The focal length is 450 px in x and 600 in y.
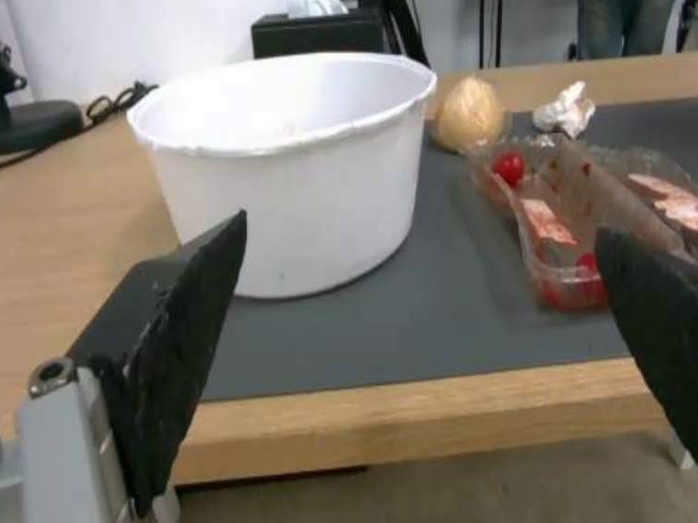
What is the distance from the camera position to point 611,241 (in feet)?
0.36

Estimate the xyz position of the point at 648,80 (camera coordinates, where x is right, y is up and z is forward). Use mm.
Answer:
(459, 209, 652)

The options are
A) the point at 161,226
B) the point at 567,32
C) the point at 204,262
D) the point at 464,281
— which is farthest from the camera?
the point at 567,32

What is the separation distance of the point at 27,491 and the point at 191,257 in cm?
4.5

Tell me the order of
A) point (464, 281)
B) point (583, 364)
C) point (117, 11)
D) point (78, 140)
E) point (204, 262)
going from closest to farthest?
point (204, 262) → point (583, 364) → point (464, 281) → point (78, 140) → point (117, 11)

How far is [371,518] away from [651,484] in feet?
2.25

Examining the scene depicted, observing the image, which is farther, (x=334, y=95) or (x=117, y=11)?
(x=117, y=11)

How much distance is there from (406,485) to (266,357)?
3.212 feet

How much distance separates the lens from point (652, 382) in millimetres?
98

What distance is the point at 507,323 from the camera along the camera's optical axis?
0.27m

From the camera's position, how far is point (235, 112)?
42.7 centimetres

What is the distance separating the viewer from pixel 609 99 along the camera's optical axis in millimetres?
587

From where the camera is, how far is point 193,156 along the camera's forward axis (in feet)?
0.86

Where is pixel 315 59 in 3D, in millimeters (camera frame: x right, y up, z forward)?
(-32, 147, 439)

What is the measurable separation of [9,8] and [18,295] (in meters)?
0.65

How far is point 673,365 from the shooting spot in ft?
0.29

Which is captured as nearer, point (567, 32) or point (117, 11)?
point (117, 11)

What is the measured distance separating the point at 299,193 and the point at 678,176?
0.34 metres

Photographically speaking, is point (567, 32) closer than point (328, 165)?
No

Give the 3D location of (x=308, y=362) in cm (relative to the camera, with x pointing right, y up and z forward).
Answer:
(-2.3, -4.3, 26.4)

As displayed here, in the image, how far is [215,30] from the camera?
31.93 inches

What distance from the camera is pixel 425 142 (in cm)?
51.3
